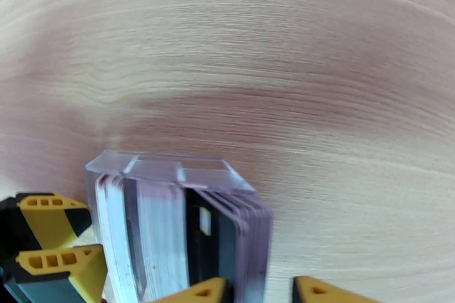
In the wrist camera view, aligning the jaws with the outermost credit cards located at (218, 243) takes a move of 0.02m to the left and 0.01m up.
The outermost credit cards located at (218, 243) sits 0.10m from the camera.
